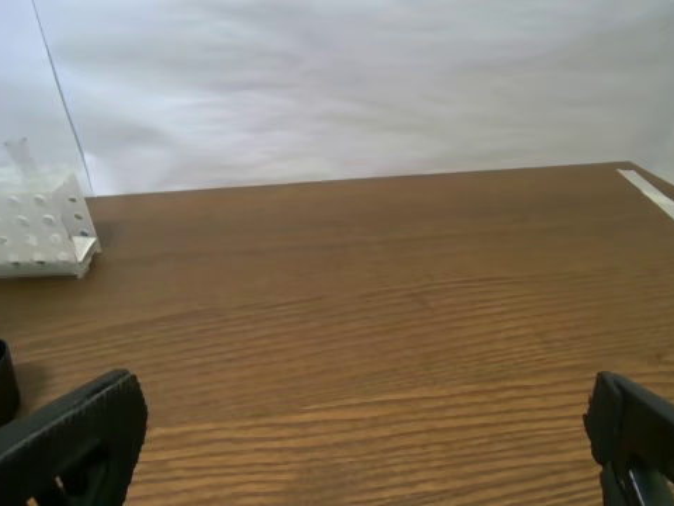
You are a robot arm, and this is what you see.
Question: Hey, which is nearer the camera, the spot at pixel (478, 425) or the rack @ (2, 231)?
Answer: the spot at pixel (478, 425)

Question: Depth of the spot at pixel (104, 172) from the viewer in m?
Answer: 0.589 m

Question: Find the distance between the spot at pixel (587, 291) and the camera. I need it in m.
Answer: 0.414 m

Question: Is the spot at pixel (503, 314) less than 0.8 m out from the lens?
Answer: yes

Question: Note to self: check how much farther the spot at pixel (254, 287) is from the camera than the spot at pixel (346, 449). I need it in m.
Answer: 0.146 m

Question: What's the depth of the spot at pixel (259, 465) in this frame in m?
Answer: 0.274 m

